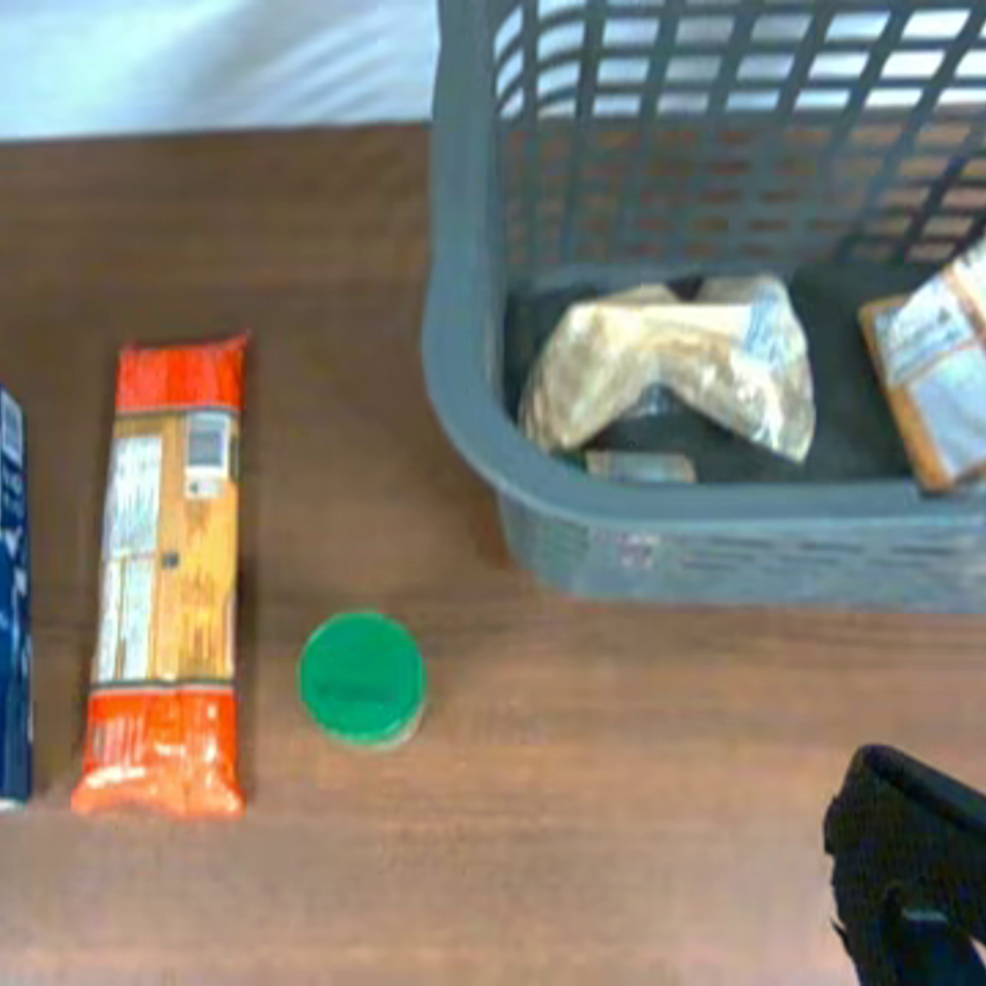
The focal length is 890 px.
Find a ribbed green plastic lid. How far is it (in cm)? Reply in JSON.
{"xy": [362, 672], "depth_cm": 46.2}
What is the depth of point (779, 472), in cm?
53.9
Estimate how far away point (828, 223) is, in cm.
54.3
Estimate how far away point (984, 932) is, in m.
0.08
